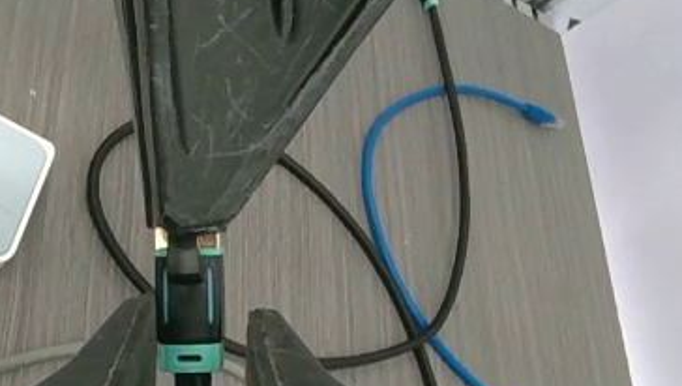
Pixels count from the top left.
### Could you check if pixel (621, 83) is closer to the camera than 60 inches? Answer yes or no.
Yes

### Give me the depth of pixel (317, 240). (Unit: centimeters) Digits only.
48.9

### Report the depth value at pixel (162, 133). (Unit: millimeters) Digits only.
130

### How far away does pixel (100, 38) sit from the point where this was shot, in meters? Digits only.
0.443

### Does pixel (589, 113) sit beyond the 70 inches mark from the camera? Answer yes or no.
No

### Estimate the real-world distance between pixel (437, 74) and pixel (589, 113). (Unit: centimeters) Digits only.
20.2

